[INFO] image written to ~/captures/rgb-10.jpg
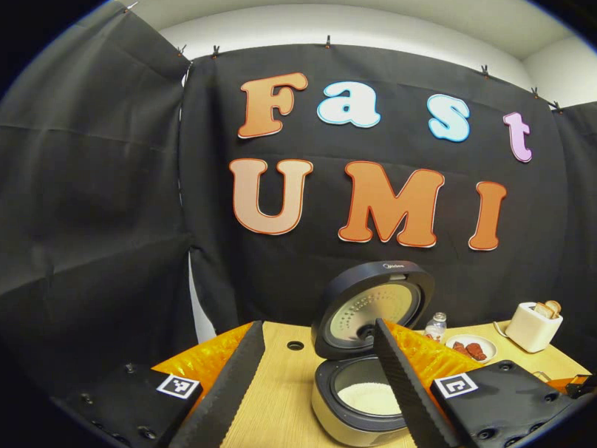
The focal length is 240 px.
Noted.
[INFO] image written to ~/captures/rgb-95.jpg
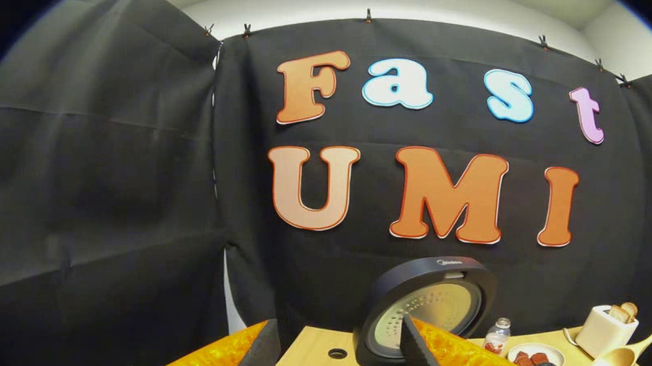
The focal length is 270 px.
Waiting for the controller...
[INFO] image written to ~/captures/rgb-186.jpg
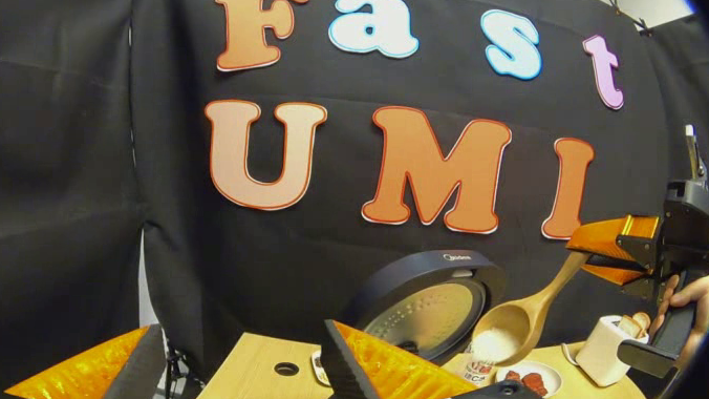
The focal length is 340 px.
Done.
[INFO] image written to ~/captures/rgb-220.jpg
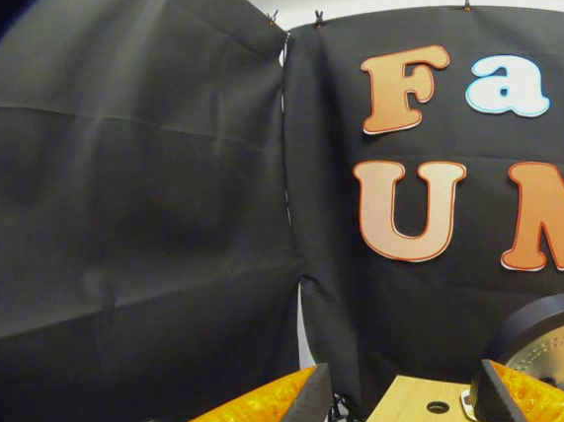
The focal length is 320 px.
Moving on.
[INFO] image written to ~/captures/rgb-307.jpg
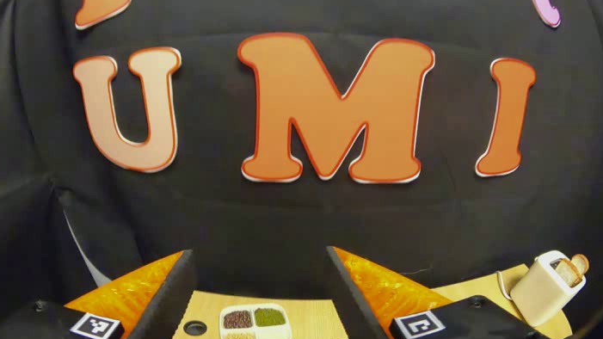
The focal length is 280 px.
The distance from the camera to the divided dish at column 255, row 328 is 534 millimeters.
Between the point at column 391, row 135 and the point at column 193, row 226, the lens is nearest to the point at column 391, row 135.
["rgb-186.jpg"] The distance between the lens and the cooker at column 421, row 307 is 387 millimeters.
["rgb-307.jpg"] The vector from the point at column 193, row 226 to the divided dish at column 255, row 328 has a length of 316 millimeters.
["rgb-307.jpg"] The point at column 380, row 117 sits 487 millimeters from the camera.
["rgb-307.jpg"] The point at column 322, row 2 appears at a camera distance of 404 millimeters.
